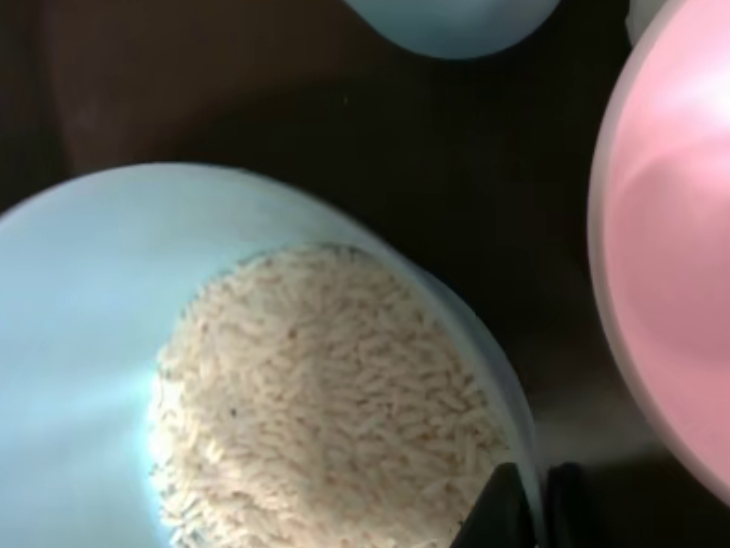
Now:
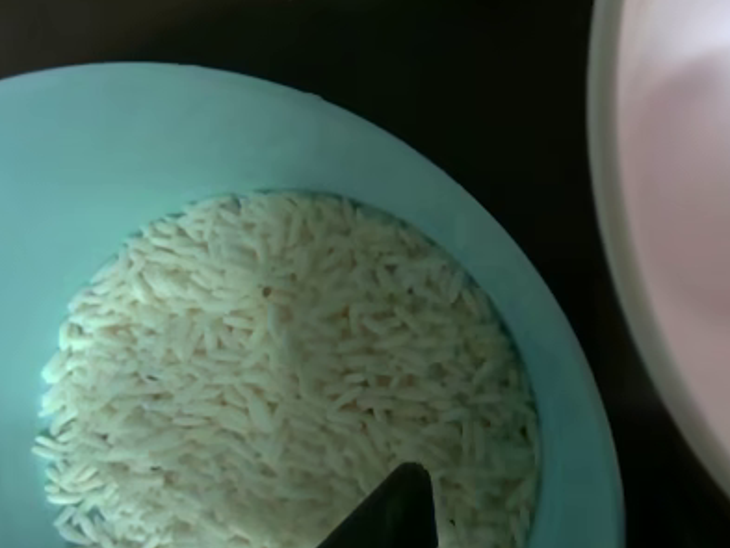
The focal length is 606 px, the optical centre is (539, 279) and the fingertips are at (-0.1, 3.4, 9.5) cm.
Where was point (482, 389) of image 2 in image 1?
[469, 404]
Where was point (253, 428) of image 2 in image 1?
[301, 454]
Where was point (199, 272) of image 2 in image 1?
[244, 323]
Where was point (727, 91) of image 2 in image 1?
[691, 179]
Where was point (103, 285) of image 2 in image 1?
[178, 338]
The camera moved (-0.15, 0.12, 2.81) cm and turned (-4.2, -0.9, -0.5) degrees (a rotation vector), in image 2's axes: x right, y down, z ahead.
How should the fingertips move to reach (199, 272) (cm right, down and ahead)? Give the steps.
Same point in image 1: (244, 323)
Lens distortion: small
Without the rotation = (244, 323) rotated by (4.2, 0.9, 0.5) degrees = (256, 276)
Shift in x = 256 - 199 = 57 px
Pixels from centre = 256 - 539 = -283 px
Depth = (focal length × move right - pixels from centre × move ahead) / shift = (606 × (-0.15) - (-283) × 2.81) / 57 = (-90.9 - (-795.23)) / 57 = 704.33 / 57 = 12.4 cm
Right of the camera = (x - centre x) × depth / focal length = (199 - 539) × 12.4 / 606 = -7.0 cm
Down from the camera = (y - centre y) × depth / focal length = (272 - 279) × 12.4 / 606 = -0.1 cm
From the fingertips = (right, down, depth) - fingertips = (-7.0, -0.1, 12.4) - (-0.1, 3.4, 9.5) = (-6.9, -3.5, 2.9) cm
Between the fingers? no
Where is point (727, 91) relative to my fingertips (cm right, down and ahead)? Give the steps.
Same point in image 1: (691, 179)
Lens distortion: small
Without the rotation = (691, 179) rotated by (4.2, 0.9, 0.5) degrees = (705, 134)
Shift in y = 134 - 91 = 43 px
Pixels from centre = 134 - 279 = -145 px
Depth = (focal length × move down - pixels from centre × move ahead) / shift = (606 × 0.12 - (-145) × 2.81) / 43 = (72.72 - (-407.45)) / 43 = 480.17 / 43 = 11.2 cm
Right of the camera = (x - centre x) × depth / focal length = (727 - 539) × 11.2 / 606 = 3.5 cm
Down from the camera = (y - centre y) × depth / focal length = (91 - 279) × 11.2 / 606 = -3.5 cm
From the fingertips = (right, down, depth) - fingertips = (3.5, -3.5, 11.2) - (-0.1, 3.4, 9.5) = (3.6, -6.9, 1.7) cm
Between the fingers? no
